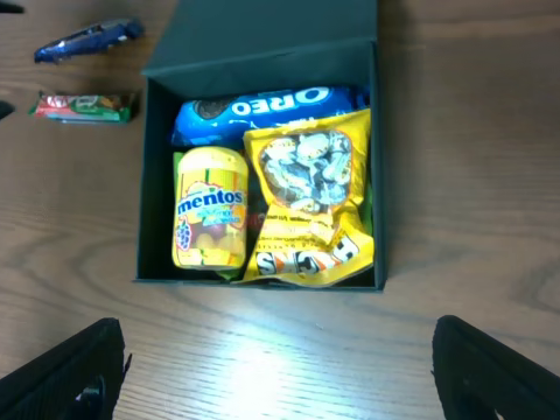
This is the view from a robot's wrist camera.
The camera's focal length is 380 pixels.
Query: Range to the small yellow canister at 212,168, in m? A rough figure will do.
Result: 0.29 meters or so.
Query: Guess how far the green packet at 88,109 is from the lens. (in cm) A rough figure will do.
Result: The camera is 42 centimeters from the green packet at 88,109.
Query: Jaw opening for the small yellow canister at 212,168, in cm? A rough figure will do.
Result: Around 5 centimeters, I'd say.
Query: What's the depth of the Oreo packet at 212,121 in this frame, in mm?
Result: Estimated at 345 millimeters.
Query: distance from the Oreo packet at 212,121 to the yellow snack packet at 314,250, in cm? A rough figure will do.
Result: Around 15 centimeters.
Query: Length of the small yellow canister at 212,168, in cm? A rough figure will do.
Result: 9 centimeters, roughly.
